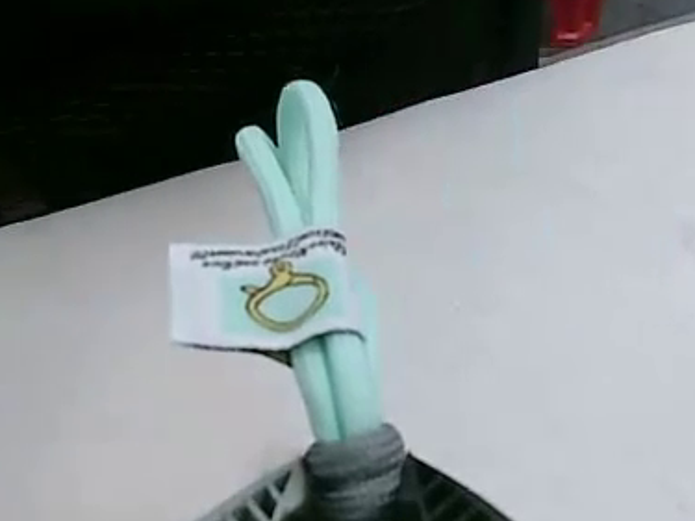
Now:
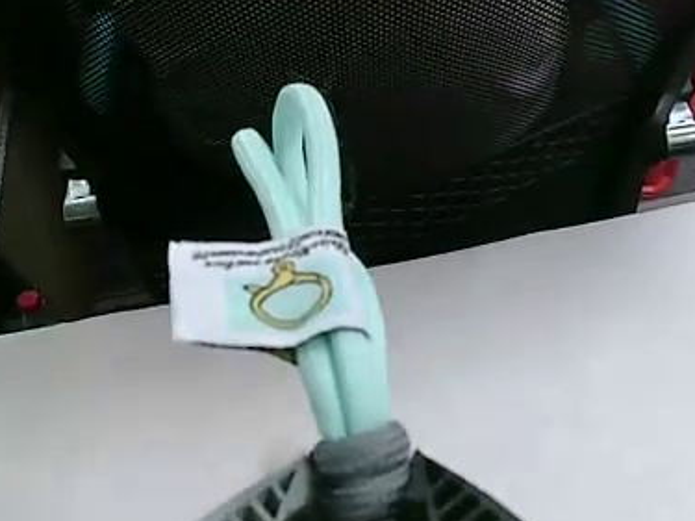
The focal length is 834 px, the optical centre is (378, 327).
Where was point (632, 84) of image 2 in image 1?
out of view
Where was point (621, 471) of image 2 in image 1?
[539, 358]
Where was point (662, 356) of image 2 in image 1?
[577, 229]
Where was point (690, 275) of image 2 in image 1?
[603, 135]
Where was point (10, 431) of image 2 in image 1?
out of view
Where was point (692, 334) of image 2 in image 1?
[608, 201]
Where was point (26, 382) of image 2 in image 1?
out of view
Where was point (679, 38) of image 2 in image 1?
out of view
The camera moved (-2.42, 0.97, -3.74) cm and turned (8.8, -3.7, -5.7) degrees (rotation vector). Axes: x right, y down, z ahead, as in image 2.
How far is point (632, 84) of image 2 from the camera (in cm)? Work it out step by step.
Match in image 1: out of view, so can't triangulate
Estimated depth ~ 64.0 cm
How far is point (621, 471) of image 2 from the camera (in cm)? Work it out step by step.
Match in image 1: (539, 358)
Lens distortion: small
Without the rotation = (539, 358) rotated by (-8.8, 3.7, 5.7) degrees = (589, 509)
Disparity in y = 509 - 471 = 38 px
Pixels from centre = 509 - 327 = 182 px
Depth = (focal length * move down - pixels from centre * move ahead) / disparity = (834 * 0.97 - 182 * (-3.74)) / 38 = (808.98 - (-680.68)) / 38 = 1489.66 / 38 = 39.2 cm
